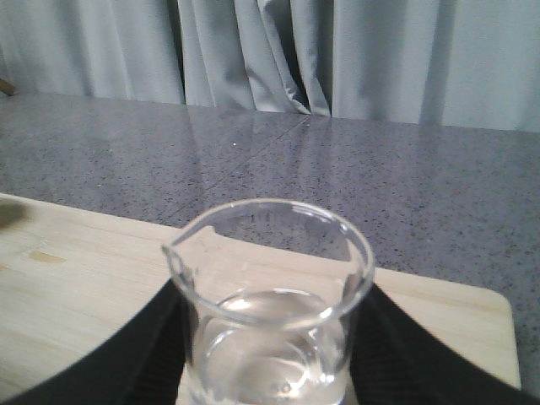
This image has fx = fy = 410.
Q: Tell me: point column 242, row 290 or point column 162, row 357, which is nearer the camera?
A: Point column 162, row 357.
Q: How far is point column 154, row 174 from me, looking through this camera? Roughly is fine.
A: 38 centimeters.
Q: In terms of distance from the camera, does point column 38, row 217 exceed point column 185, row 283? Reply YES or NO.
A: YES.
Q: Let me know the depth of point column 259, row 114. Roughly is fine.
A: 55 centimeters.
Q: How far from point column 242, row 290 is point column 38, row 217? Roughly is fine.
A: 21 centimeters.
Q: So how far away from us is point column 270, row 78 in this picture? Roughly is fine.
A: 54 centimeters.
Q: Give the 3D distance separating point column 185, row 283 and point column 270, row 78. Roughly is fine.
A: 47 centimeters.
